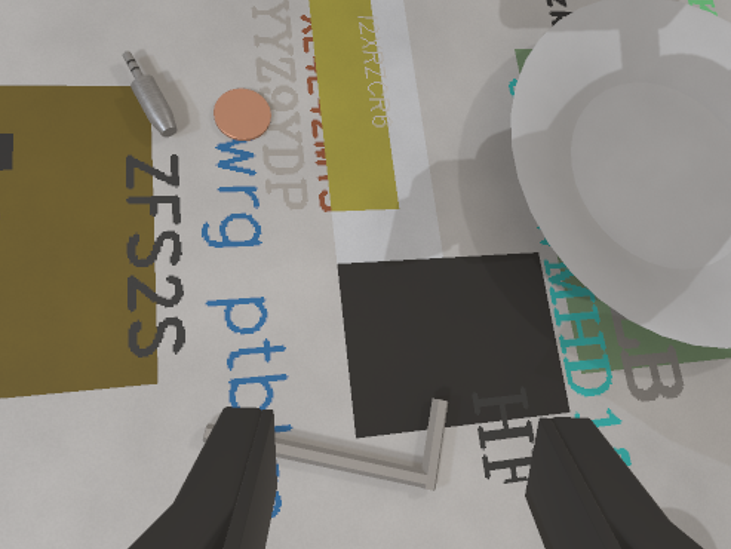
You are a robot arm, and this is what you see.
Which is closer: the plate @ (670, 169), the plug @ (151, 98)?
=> the plug
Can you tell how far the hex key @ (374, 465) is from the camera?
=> 17.7cm
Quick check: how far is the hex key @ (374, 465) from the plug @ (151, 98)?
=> 15.4cm
